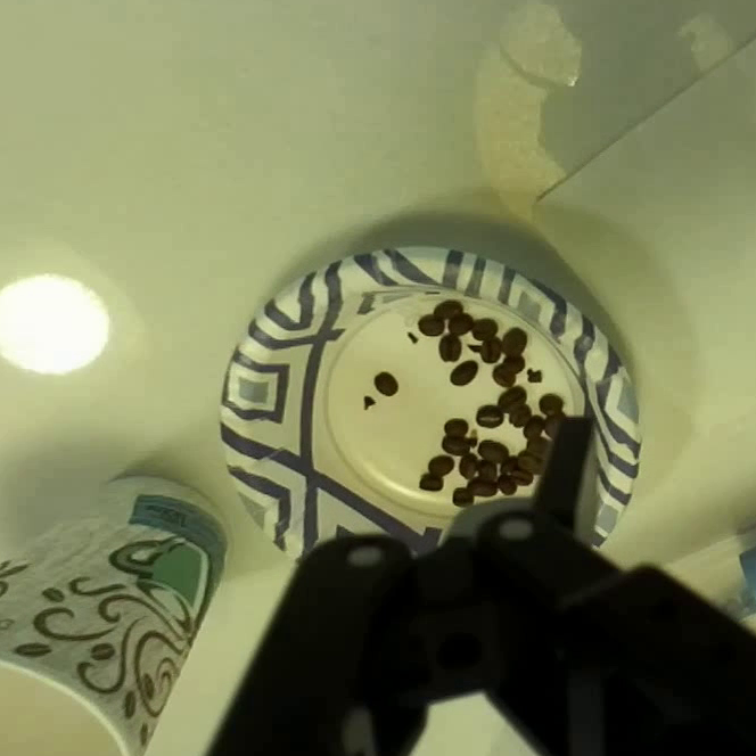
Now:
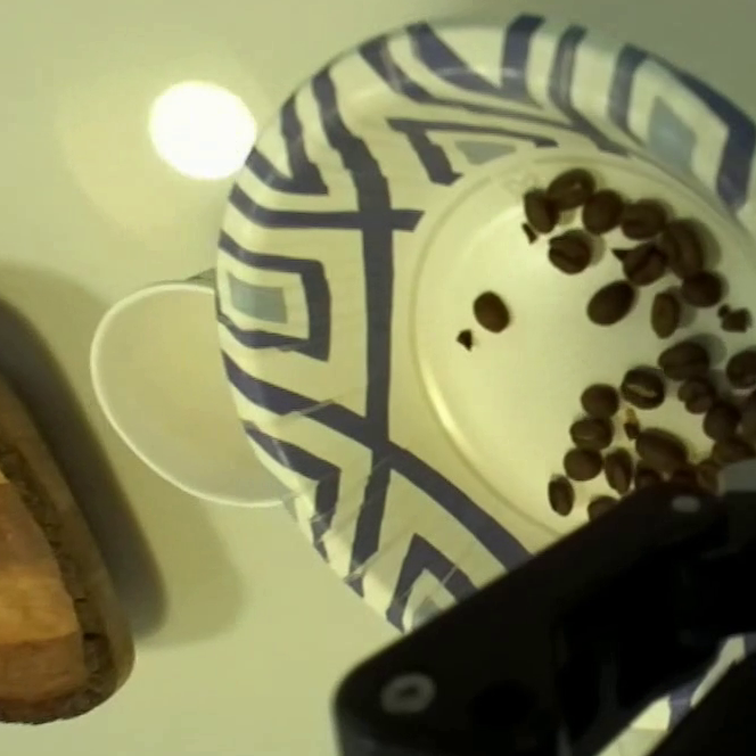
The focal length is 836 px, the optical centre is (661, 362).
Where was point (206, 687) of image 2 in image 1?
out of view
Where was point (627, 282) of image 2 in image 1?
moved
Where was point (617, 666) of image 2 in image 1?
on the gripper
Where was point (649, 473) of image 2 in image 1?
moved
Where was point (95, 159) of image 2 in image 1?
out of view
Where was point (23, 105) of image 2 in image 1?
out of view
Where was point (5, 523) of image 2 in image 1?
out of view
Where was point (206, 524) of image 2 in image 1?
out of view
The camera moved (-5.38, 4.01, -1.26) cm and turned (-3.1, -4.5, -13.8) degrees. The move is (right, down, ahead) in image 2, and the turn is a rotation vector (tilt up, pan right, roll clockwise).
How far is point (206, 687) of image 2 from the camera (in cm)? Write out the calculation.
In image 1: out of view, so can't triangulate
Depth by eye: about 53.9 cm
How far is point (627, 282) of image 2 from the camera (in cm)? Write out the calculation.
In image 1: it moved, so can't triangulate
Depth by eye: about 18.2 cm
